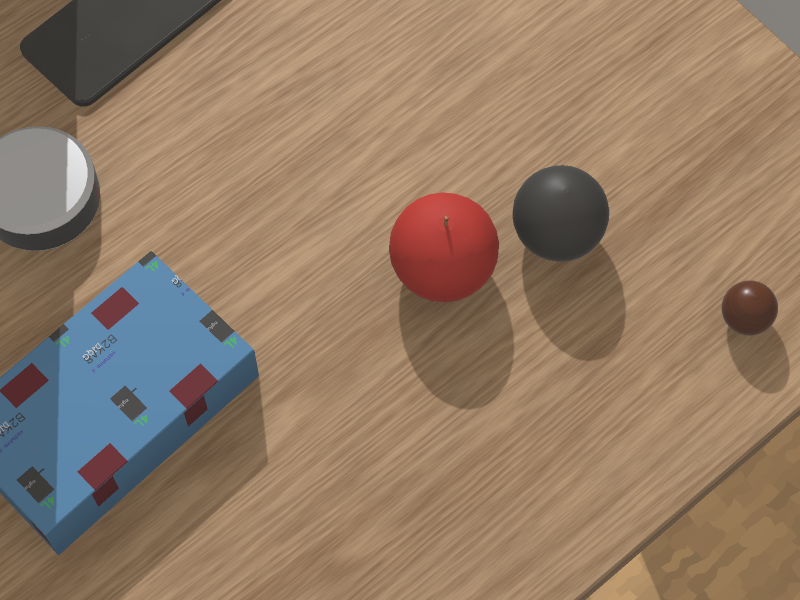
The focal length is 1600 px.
**Depth estimate for the spot at pixel (523, 213), please.**
~1090 millimetres

**More than 2000 millimetres between the camera and the can located at (45, 188)?**
no

**how far away is the ball located at (560, 213) from the camera in this shot**
~1076 millimetres

**Camera-to-box located at (113, 398) range?**
~1034 millimetres

**What's the depth of the spot at pixel (433, 276) in this frame?**
~1066 millimetres

**Quick one: depth of the spot at pixel (407, 182)?**
~1156 millimetres

**From where this photo was taken, how far away is the spot at pixel (106, 405)?**
~1032 millimetres

